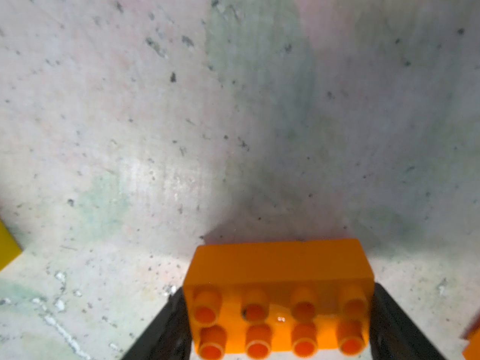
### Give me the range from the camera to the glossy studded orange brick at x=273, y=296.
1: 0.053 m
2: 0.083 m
2: 0.083 m

